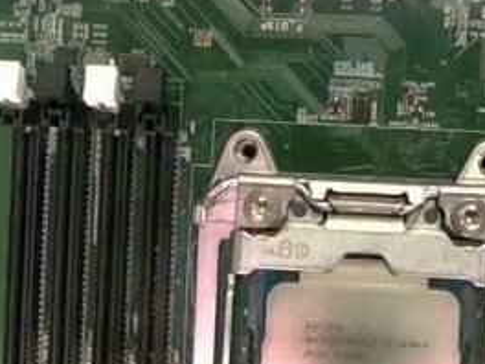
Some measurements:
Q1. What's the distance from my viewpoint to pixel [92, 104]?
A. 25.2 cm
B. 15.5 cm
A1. B

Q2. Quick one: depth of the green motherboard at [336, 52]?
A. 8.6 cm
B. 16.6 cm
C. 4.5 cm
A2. B

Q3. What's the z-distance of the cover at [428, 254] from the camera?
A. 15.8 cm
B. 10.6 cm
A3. A

